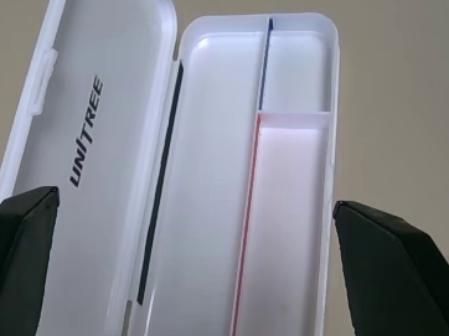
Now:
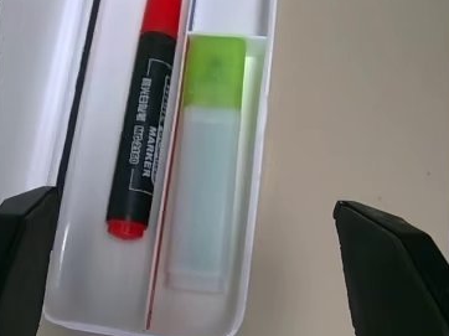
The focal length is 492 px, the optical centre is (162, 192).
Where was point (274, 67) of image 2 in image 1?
[339, 138]
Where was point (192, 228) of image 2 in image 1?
[267, 287]
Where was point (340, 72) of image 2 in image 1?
[402, 140]
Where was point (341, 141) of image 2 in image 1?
[406, 205]
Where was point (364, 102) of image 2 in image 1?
[426, 167]
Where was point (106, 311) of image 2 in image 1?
out of view
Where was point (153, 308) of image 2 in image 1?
out of view
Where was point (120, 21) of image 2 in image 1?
[198, 104]
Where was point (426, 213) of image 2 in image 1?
out of view
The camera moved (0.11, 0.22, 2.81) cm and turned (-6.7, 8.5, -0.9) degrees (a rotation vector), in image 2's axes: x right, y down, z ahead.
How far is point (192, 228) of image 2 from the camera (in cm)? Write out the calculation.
In image 1: (267, 287)
Lens distortion: small
Without the rotation = (267, 287) rotated by (6.7, -8.5, 0.9) degrees = (190, 228)
Shift in x = 190 - 192 = -2 px, too small to triangulate
Depth ≈ 21.0 cm
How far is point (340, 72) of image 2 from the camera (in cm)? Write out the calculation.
In image 1: (402, 140)
Lens distortion: small
Without the rotation = (402, 140) rotated by (6.7, -8.5, 0.9) degrees = (322, 89)
Shift in x = 322 - 340 = -18 px
Pixels from centre = 322 - 162 = 160 px
Depth = (focal length × move right - pixels from centre × move ahead) / shift = (492 × 0.11 - 160 × 2.81) / (-18) = (54.12 - 449.6) / (-18) = -395.48 / (-18) = 22.0 cm
